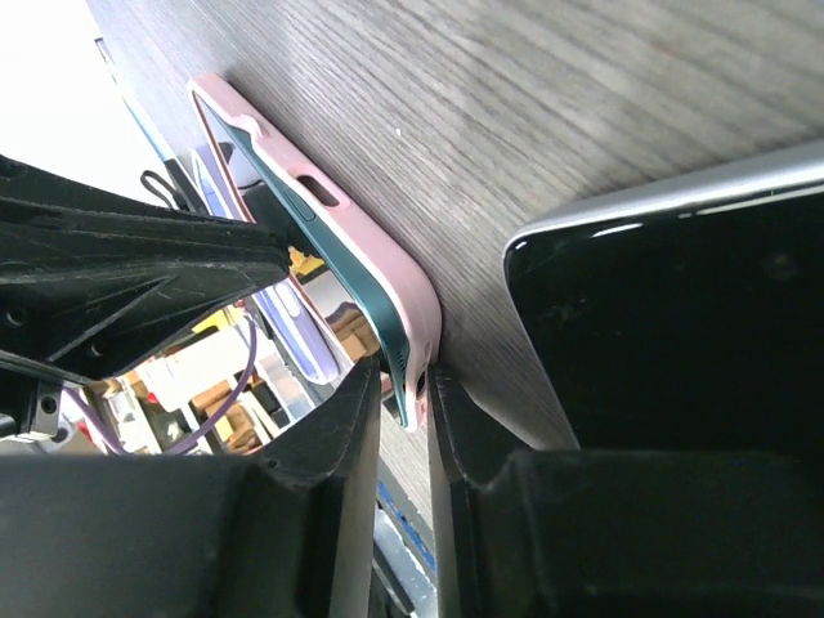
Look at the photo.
To back the gripper away from the phone seen at (325, 224) along the image's horizontal axis, should it move left or right?
a. left b. right
Answer: b
Looking at this image, would you say the pink case seen at (390, 264) sits within 0.91 inches of the gripper's fingertips in a direct line?
a. Yes b. No
Answer: b
Moving 2 inches along the pointing direction, do the gripper's fingertips undershoot the phone seen at (325, 224)?
a. Yes b. No
Answer: b
